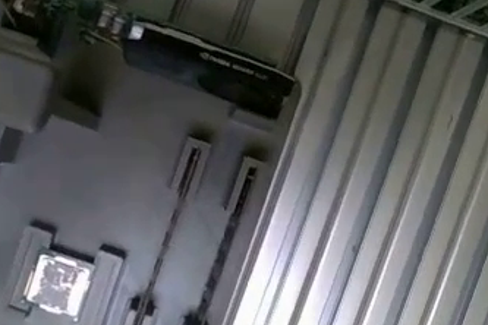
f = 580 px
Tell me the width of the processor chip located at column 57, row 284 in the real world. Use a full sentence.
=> Measured across, the processor chip located at column 57, row 284 comes to 3.5 centimetres.
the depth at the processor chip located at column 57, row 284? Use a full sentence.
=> Relative to the camera, the processor chip located at column 57, row 284 sits at a depth of 36.0 centimetres.
